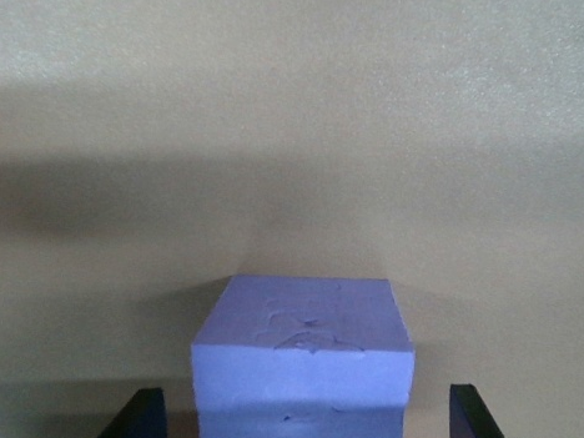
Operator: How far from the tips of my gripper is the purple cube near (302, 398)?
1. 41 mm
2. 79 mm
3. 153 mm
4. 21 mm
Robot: 1
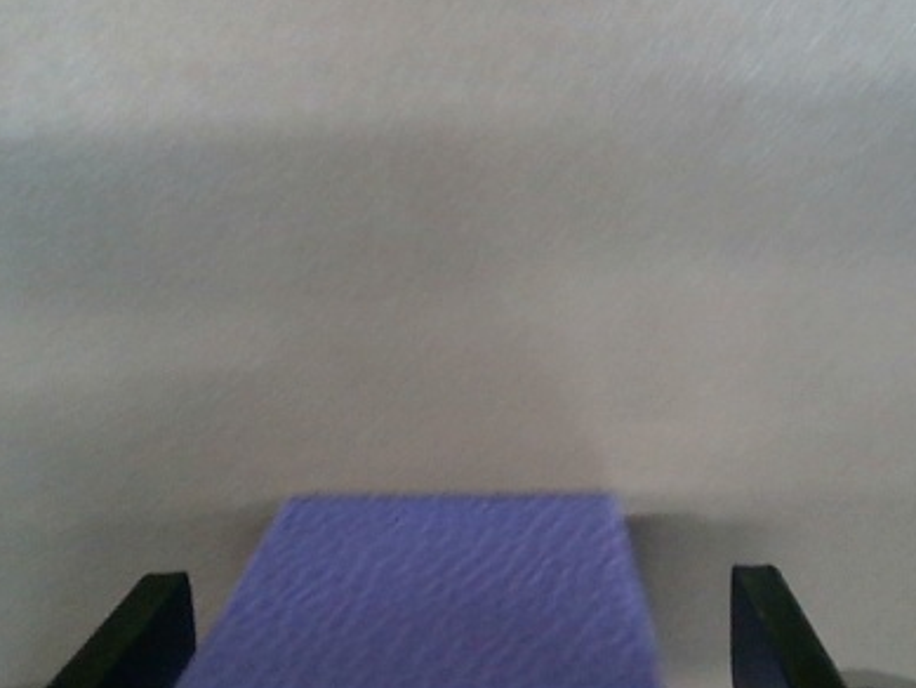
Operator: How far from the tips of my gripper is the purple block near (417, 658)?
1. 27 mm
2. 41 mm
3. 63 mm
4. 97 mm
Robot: 2
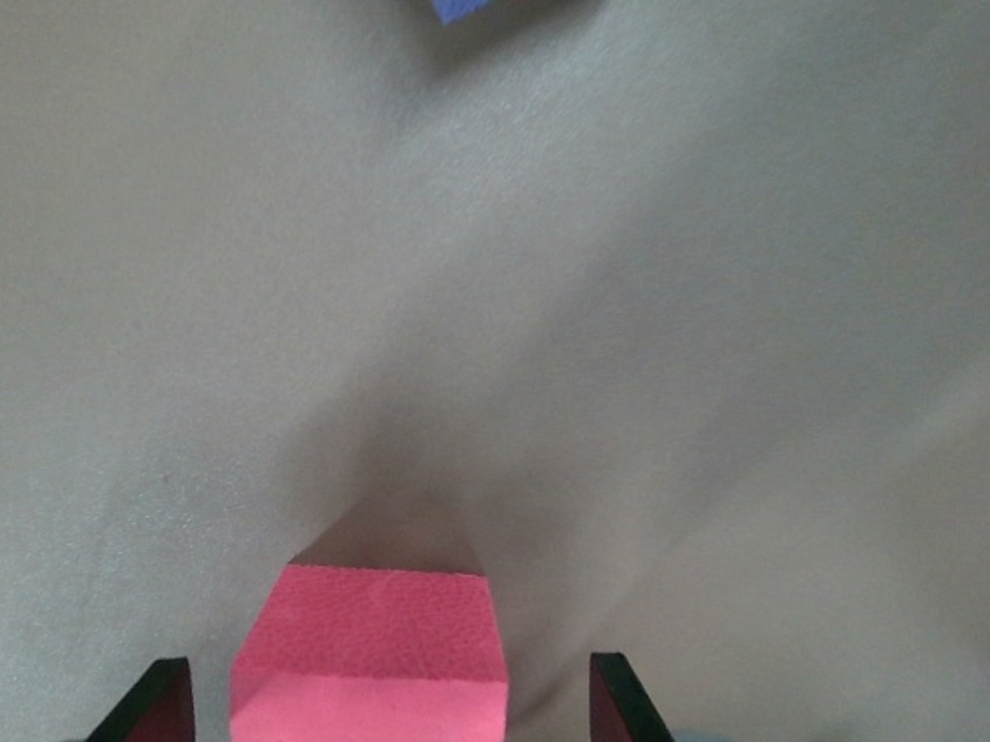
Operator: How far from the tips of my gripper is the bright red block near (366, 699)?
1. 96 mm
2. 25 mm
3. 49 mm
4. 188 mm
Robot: 2
